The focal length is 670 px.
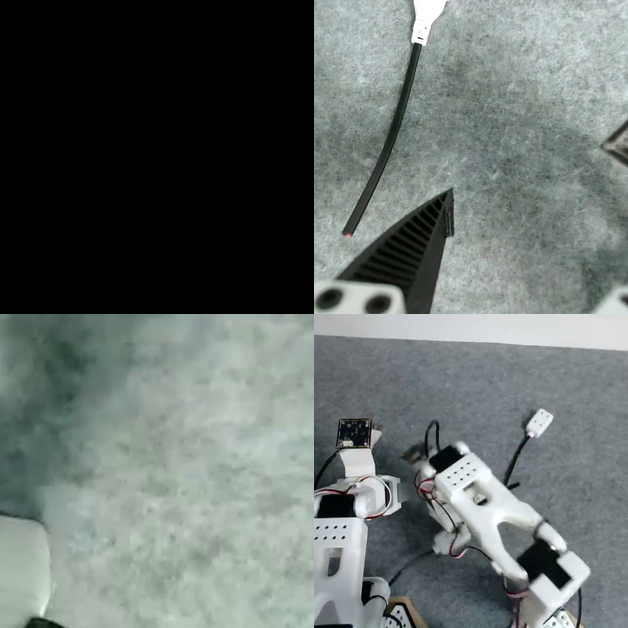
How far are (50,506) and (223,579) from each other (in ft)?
0.121

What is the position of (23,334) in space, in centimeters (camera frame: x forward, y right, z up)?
(9.6, -1.9, 2.0)

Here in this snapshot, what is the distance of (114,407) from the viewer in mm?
105

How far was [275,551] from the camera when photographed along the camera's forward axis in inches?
4.99

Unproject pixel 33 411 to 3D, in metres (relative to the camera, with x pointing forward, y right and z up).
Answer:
(0.104, -0.019, 0.009)

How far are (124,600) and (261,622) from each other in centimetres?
2.8

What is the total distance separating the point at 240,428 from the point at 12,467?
0.037m

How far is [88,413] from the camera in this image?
0.105m

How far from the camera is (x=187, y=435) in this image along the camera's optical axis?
10.9cm

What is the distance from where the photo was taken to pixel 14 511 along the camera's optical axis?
115 millimetres

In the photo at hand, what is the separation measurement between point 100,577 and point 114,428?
34mm

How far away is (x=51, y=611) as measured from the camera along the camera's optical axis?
0.132 metres

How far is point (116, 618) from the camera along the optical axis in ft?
0.442

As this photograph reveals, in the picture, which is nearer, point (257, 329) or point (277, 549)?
point (257, 329)

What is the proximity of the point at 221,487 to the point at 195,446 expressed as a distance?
1.0 centimetres

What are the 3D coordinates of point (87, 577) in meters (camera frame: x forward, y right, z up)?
(0.127, -0.013, -0.020)

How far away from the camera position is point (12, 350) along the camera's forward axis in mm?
97

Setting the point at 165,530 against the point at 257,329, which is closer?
the point at 257,329

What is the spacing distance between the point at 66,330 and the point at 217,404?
0.026 metres

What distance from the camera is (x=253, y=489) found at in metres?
0.117
